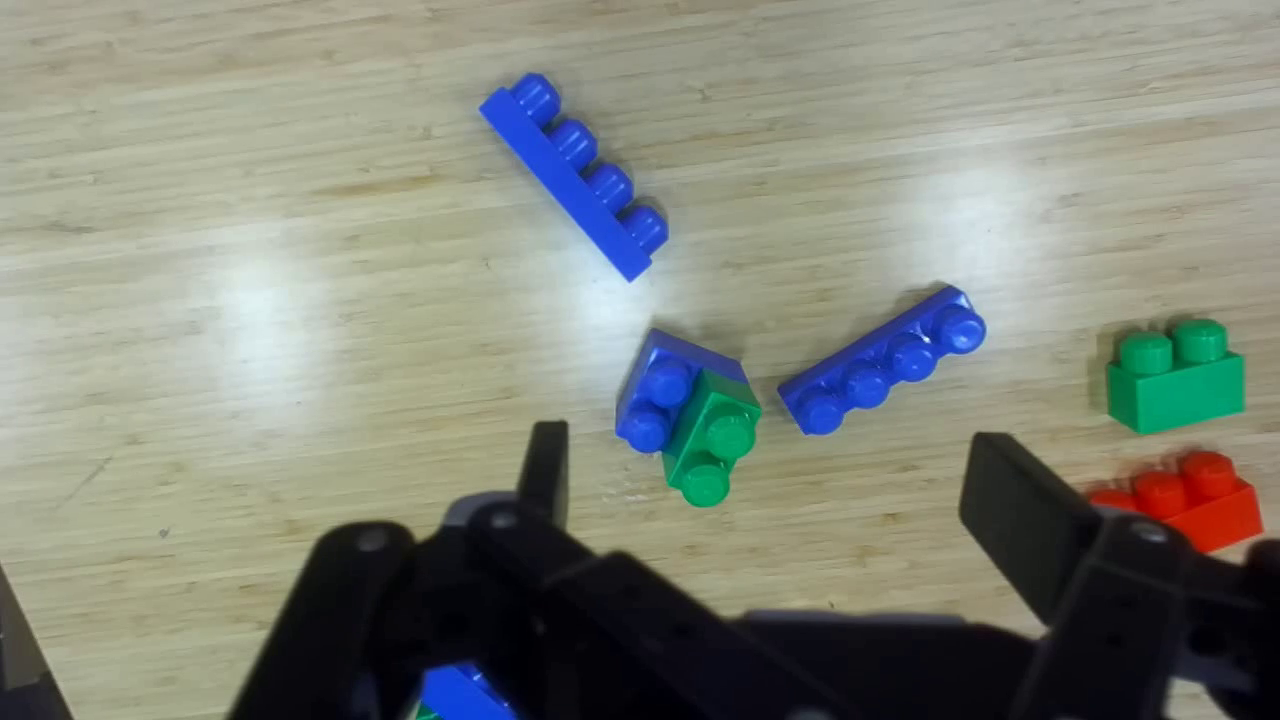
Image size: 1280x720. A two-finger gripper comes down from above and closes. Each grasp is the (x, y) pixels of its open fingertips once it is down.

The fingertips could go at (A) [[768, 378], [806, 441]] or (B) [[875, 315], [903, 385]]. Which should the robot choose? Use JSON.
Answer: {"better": "B", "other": "off_balance"}

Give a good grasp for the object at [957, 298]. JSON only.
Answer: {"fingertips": [[857, 326], [894, 391]]}

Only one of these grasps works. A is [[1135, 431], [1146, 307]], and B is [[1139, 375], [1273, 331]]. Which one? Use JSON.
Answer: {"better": "A", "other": "finger_hits_object"}

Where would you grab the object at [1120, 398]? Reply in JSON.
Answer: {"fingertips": [[1126, 432], [1127, 310]]}

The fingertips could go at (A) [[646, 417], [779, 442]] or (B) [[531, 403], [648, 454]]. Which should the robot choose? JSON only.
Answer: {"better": "A", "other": "finger_hits_object"}

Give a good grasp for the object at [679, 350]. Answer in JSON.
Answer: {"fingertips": [[611, 419], [738, 473]]}

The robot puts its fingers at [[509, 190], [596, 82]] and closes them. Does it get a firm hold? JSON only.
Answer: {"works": true}

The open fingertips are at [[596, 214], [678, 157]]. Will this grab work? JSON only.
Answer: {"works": false, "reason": "finger_hits_object"}

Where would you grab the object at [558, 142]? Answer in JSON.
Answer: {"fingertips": [[547, 206], [622, 140]]}

